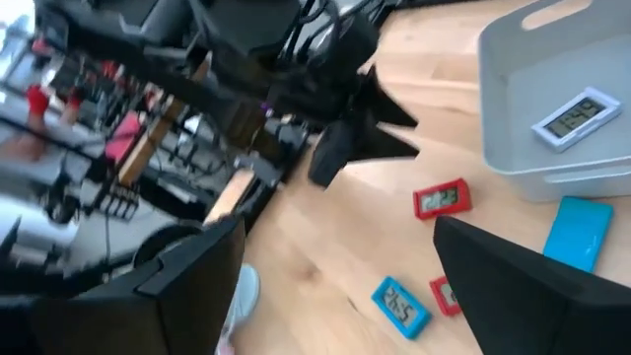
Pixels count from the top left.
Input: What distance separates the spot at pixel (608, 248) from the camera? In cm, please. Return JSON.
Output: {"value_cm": 26.6}
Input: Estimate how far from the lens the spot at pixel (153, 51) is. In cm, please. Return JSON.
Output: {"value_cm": 28.0}
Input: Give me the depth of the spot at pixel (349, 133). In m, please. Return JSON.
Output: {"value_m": 0.254}
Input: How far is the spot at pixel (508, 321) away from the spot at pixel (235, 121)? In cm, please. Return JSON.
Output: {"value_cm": 50.2}
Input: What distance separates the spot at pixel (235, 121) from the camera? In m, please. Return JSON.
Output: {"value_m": 0.527}
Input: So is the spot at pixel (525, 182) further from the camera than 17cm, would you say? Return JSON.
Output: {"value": true}
